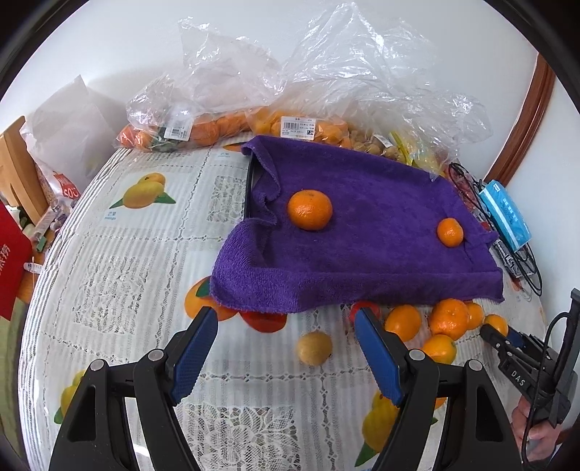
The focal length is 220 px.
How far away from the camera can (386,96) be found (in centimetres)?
24.1

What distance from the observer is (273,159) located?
272mm

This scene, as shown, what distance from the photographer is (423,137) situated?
0.841ft

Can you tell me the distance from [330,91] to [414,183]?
19.8 centimetres

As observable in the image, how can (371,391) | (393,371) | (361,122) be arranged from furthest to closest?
(361,122), (371,391), (393,371)

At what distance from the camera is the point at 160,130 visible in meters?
0.234

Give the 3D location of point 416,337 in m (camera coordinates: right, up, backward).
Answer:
(0.122, -0.081, -0.173)

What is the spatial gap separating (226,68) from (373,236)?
25.6cm

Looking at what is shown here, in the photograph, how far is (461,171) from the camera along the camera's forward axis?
341 mm

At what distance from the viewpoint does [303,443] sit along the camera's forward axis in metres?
0.109

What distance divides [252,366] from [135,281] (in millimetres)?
122

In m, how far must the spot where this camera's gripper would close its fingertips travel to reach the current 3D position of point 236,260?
0.048

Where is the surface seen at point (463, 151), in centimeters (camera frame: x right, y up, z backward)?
(49.4, 28.0, -42.9)

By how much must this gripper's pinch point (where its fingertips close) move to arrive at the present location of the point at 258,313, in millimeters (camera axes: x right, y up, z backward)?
(-21, -13, -36)

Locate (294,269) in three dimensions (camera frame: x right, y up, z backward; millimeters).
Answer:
(6, -15, -188)

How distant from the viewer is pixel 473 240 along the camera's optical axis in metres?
0.239

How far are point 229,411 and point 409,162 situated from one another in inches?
16.91

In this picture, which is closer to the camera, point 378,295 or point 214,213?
point 378,295

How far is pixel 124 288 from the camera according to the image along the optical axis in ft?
0.501

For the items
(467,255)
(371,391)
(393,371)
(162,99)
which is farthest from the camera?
(467,255)

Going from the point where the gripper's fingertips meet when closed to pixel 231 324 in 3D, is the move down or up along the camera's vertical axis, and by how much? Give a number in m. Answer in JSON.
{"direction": "down", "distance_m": 0.019}

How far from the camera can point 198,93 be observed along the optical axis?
0.204 meters

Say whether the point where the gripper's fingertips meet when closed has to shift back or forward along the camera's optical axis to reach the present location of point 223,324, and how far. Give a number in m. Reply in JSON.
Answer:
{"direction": "forward", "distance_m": 0.026}

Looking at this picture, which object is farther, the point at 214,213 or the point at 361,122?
the point at 361,122

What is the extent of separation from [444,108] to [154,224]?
0.350 m

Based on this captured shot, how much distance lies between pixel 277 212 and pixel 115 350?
7.79 inches

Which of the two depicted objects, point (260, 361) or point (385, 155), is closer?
point (260, 361)
